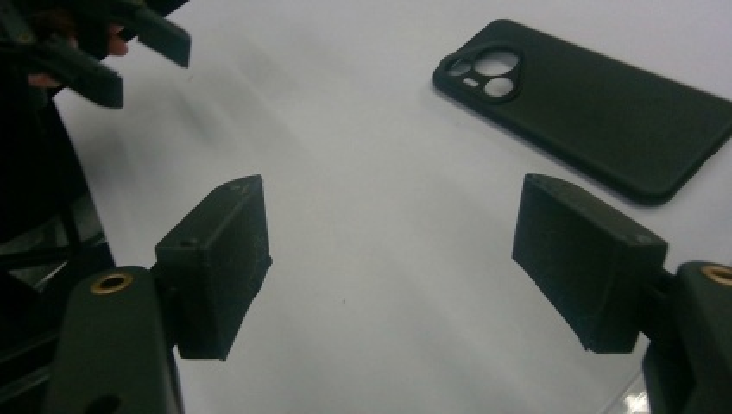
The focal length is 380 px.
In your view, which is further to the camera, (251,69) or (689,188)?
(251,69)

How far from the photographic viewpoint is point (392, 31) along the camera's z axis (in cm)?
32.2

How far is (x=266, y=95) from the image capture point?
32.7 centimetres

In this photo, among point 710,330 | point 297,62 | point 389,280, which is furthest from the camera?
point 297,62

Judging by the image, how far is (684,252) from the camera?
173 mm

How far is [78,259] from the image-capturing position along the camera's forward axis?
1.089ft

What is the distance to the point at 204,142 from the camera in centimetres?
31.9

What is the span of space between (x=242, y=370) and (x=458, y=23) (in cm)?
29.5

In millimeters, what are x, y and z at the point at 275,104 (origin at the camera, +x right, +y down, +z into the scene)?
(-76, -87, 317)

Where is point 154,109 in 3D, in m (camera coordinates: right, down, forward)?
(-0.207, -0.096, 0.367)

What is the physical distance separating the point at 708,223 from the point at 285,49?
33.6 centimetres

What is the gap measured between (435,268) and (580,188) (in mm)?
119

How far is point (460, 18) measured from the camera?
306mm

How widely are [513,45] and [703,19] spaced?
0.114 meters

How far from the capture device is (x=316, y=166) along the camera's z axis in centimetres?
26.7

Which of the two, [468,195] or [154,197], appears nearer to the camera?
[468,195]

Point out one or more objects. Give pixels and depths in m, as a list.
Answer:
- black phone case (596, 107): 0.216 m

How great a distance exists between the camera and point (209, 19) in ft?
1.406
